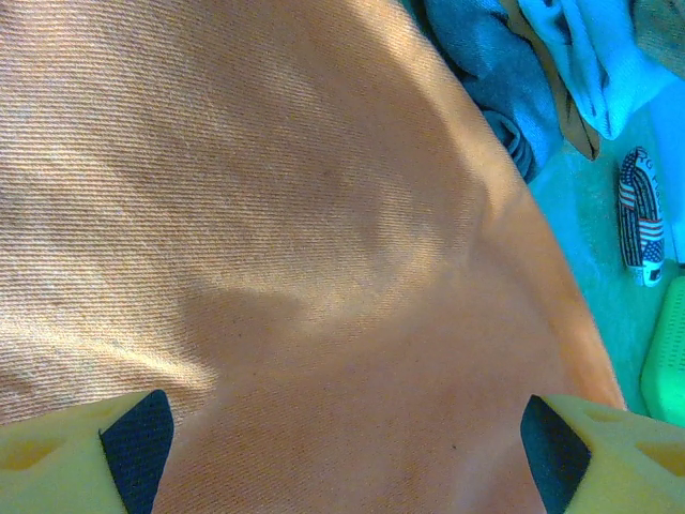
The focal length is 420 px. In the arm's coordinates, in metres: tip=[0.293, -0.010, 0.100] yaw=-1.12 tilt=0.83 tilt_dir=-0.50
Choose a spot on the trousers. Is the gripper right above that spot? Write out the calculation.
Trousers: at (269, 214)
Going straight down, the gripper lands at: (230, 336)
Gap right in the image ≈ 0.014 m
Gap up in the image ≈ 0.041 m
Image right, in the arm's axes = (cos(yaw), sin(yaw)) = (cos(-1.12), sin(-1.12)) = (0.436, -0.900)
Image up, in the arm's axes = (-sin(yaw), cos(yaw)) = (0.900, 0.436)
Move = gap right × image right + gap up × image up = 0.014 × (0.436, -0.900) + 0.041 × (0.900, 0.436) = (0.043, 0.005) m
Target = tip + move = (0.293, -0.010) + (0.043, 0.005) = (0.336, -0.005) m
Distance to move = √(0.043² + 0.005²) = 0.043 m
Lined up (within 0.02 m)? 0.043 ≥ 0.02, so no
